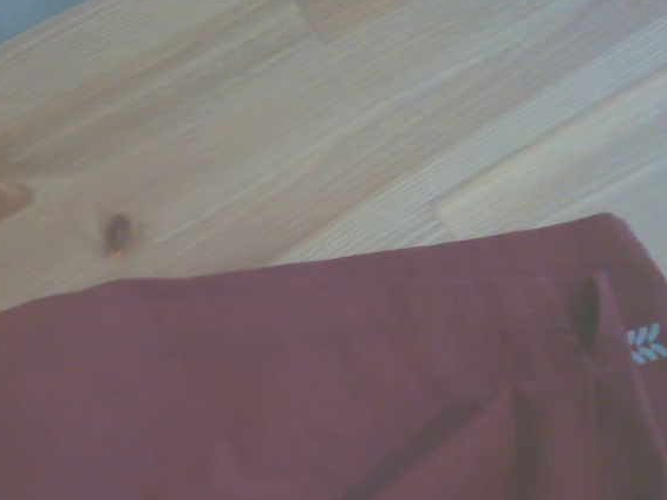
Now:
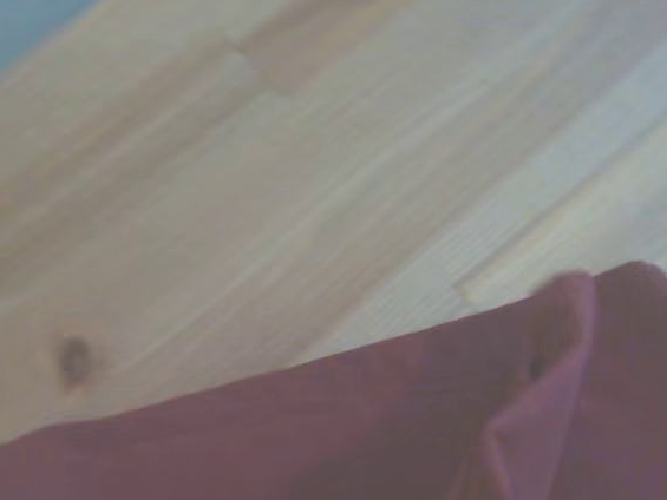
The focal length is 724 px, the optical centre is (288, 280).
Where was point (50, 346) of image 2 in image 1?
[99, 218]
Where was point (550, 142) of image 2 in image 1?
[518, 97]
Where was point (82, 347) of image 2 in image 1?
[125, 221]
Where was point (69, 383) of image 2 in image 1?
[109, 249]
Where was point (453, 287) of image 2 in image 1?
[427, 204]
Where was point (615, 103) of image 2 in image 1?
[574, 71]
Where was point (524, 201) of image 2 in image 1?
[492, 142]
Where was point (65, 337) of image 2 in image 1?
[112, 213]
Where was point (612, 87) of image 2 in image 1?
[573, 59]
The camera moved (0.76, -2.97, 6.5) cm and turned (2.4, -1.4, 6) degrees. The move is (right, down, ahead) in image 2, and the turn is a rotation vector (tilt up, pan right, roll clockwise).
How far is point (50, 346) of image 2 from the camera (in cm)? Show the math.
Same point in image 1: (99, 218)
Lens distortion: small
Corrected for the turn = (99, 218) rotated by (-2.4, 1.4, -6) degrees = (114, 268)
Disparity in y = 268 - 346 = -78 px
Pixels from centre = 268 - 280 = -12 px
Depth = (focal length · move down - pixels from centre · move ahead) / disparity = (724 · (-2.97) - (-12) · 6.5) / (-78) = (-2150.28 - (-78)) / (-78) = -2072.28 / (-78) = 26.6 cm
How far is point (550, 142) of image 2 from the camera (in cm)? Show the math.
Same point in image 1: (518, 97)
Lens distortion: small
Corrected for the turn = (518, 97) rotated by (-2.4, 1.4, -6) degrees = (516, 104)
Disparity in y = 104 - 142 = -38 px
Pixels from centre = 104 - 280 = -176 px
Depth = (focal length · move down - pixels from centre · move ahead) / disparity = (724 · (-2.97) - (-176) · 6.5) / (-38) = (-2150.28 - (-1144)) / (-38) = -1006.28 / (-38) = 26.5 cm
